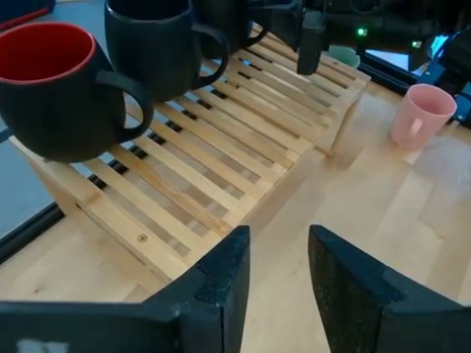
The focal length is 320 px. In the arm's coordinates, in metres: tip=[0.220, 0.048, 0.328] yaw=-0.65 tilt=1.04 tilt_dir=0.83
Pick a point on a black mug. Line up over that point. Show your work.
Black mug: pixel (54, 85)
Where the gripper would land: below the image
Offset right in the image ≈ -0.150 m
Offset up in the image ≈ 0.156 m
Image right, in the arm's axes = (cos(yaw), sin(yaw)) = (cos(-0.65), sin(-0.65)) = (0.796, -0.605)
Image up, in the arm's axes = (-sin(yaw), cos(yaw)) = (0.605, 0.796)
Move = offset right · image right + offset up · image up = -0.150 · (0.796, -0.605) + 0.156 · (0.605, 0.796) = (-0.025, 0.215) m
Target = tip + move = (0.220, 0.048) + (-0.025, 0.215) = (0.195, 0.263) m
Length of the move = √((-0.025)² + 0.215²) = 0.216 m
Already lined up (within 0.02 m)? 0.216 ≥ 0.02, so no
